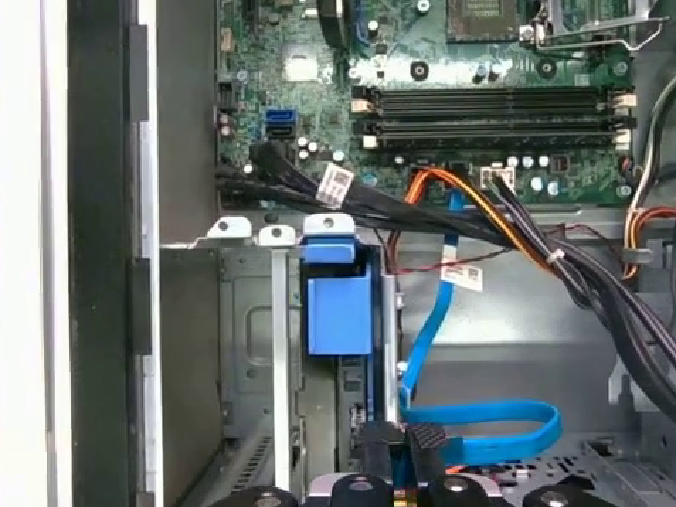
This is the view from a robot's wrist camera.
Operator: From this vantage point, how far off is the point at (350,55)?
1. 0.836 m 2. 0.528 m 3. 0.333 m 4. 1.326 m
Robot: 3.
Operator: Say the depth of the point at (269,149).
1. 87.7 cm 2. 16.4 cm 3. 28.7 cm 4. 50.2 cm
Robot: 3.
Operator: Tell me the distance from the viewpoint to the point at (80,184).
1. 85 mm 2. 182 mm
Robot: 2.
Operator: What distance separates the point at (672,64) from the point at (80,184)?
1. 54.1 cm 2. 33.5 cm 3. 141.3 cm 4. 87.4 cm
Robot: 2.
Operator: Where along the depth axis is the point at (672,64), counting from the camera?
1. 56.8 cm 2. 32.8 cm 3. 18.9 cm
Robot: 2.
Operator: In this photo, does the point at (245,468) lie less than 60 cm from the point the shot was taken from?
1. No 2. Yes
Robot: 2.
